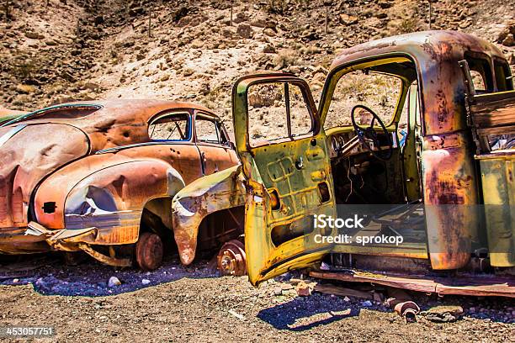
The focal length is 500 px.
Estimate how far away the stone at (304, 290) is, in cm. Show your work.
Opposite edges: (295, 289), (311, 289)
Physical span ≈ 14.7 cm
Span in pixels = 311 - 295 = 16 px
Depth = focal length · physical span / span in pixels = 500 · 14.7 / 16 = 459.4 cm
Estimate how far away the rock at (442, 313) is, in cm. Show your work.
Opposite edges: (420, 313), (463, 313)
Physical span ≈ 33.2 cm
Span in pixels = 463 - 420 = 43 px
Depth = focal length · physical span / span in pixels = 500 · 33.2 / 43 = 386.0 cm
